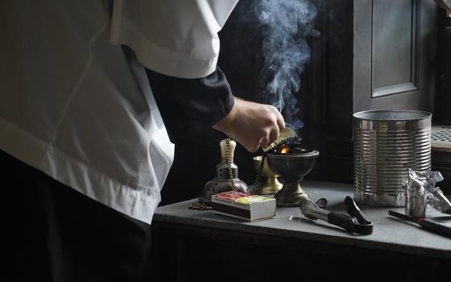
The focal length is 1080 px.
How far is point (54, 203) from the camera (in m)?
1.633
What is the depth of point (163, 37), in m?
1.571
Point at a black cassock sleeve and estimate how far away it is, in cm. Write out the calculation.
Location: (191, 102)
Endpoints: (157, 105), (233, 100)
Apparent size = sqrt((233 - 157)^2 + (105 - 100)^2) = 76 px
Actual size: about 11.7 cm
Distance = focal length * actual size / apparent size = 1080 * 11.7 / 76 = 166.3 cm
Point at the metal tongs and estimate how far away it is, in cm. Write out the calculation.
Location: (339, 218)
Endpoints: (299, 205), (372, 226)
Apparent size = sqrt((372 - 299)^2 + (226 - 205)^2) = 76 px
Actual size: about 13.0 cm
Distance = focal length * actual size / apparent size = 1080 * 13.0 / 76 = 184.7 cm
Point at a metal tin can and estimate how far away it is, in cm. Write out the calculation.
Location: (388, 153)
Endpoints: (368, 204), (406, 110)
Apparent size = sqrt((406 - 368)^2 + (204 - 110)^2) = 101 px
Actual size: about 18.8 cm
Distance = focal length * actual size / apparent size = 1080 * 18.8 / 101 = 201.0 cm
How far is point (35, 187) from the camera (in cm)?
161.7
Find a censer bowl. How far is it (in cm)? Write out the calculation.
Location: (291, 175)
Endpoints: (285, 205), (295, 154)
Apparent size = sqrt((295 - 285)^2 + (205 - 154)^2) = 52 px
Actual size: about 9.9 cm
Distance = focal length * actual size / apparent size = 1080 * 9.9 / 52 = 205.6 cm
